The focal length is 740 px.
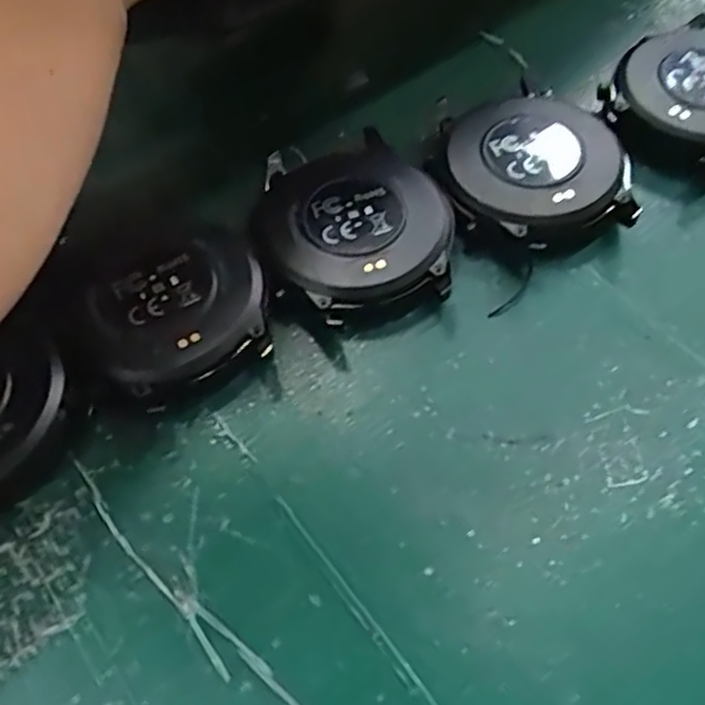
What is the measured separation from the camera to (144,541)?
0.142 metres

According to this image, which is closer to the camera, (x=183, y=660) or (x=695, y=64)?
(x=183, y=660)

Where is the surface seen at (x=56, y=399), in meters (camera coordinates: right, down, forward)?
(-0.059, 0.009, 0.149)

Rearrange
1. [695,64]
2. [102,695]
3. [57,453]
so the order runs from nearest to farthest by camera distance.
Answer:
[102,695], [57,453], [695,64]

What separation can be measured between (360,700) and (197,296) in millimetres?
85

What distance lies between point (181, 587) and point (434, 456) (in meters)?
0.054

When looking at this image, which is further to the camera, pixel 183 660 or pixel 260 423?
pixel 260 423

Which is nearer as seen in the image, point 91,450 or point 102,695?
point 102,695

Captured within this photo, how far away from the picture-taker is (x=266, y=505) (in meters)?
0.144

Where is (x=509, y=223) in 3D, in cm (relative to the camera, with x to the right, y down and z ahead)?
(3.5, -2.9, 16.5)

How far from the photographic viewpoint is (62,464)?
15.1cm

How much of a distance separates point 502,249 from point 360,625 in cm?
8.7

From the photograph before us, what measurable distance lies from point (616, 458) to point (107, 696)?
0.339 ft

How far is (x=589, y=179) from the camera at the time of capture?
0.567 ft

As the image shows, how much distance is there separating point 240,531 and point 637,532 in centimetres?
7.5

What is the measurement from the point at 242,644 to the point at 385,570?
0.028 m

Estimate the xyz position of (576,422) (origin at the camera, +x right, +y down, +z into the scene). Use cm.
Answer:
(4.5, 1.4, 14.8)

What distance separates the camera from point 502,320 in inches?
6.49

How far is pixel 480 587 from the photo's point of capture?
5.28 inches

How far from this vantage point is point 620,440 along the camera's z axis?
0.147 metres

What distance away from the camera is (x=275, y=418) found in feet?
0.508

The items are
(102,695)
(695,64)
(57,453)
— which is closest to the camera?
(102,695)

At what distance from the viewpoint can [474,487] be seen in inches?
5.66
